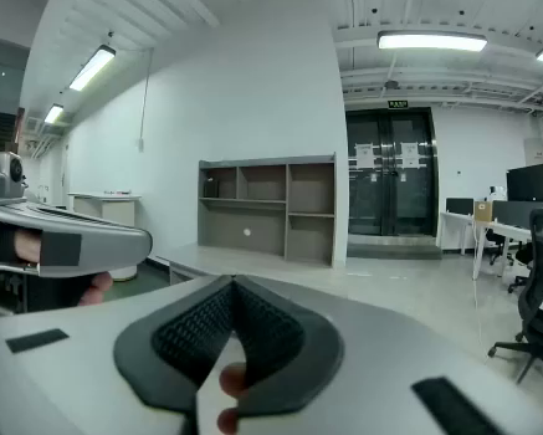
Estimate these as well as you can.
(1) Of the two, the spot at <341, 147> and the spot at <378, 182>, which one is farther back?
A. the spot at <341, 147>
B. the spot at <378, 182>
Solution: B
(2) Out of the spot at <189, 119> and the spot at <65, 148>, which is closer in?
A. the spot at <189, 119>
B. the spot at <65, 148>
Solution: A
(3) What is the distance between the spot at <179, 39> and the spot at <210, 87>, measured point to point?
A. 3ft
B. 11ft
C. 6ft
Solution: A
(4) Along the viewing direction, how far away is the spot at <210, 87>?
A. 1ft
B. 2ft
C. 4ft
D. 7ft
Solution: C
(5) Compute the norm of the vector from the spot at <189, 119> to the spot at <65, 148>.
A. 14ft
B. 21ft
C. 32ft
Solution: A
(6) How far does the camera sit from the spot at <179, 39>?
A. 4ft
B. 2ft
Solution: A
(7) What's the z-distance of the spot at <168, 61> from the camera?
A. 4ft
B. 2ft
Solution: A
